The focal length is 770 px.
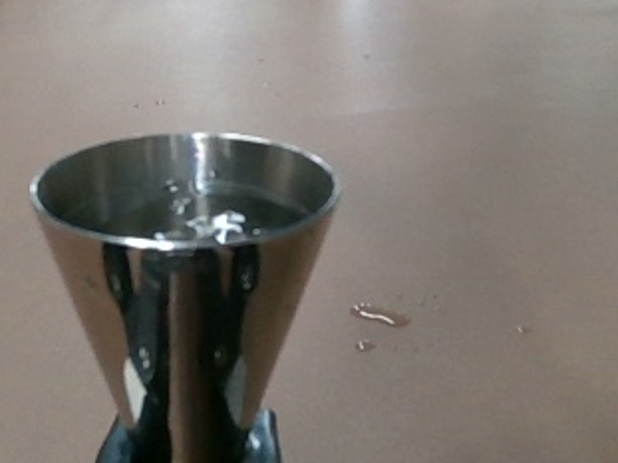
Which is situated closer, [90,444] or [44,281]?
[90,444]

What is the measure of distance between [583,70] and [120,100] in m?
0.391

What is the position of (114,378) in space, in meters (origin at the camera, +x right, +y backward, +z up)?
(-0.028, -0.111, -0.021)

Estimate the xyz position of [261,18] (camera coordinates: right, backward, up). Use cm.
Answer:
(-5.6, -88.0, 24.7)

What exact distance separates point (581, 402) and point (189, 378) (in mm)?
243

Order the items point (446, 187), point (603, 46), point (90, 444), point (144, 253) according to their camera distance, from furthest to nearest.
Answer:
point (603, 46), point (446, 187), point (90, 444), point (144, 253)

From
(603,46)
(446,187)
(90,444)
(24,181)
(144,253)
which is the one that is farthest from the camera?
(603,46)

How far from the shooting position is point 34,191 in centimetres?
10.5

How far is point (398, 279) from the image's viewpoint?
15.51 inches

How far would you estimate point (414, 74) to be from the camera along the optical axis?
66.6 centimetres

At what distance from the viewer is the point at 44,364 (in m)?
0.348

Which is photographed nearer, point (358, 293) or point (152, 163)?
point (152, 163)

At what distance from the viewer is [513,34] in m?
0.752

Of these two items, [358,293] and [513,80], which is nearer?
[358,293]

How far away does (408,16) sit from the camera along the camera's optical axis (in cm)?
83.6

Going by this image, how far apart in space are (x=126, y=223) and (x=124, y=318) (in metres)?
0.029

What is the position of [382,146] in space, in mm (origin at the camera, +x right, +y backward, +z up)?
(50, -538, 60)

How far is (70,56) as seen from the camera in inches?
31.75

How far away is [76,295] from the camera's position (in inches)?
4.06

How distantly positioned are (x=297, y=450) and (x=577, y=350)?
128 mm

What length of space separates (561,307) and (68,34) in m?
0.723

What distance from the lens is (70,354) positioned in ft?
1.159

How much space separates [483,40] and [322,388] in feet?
1.666
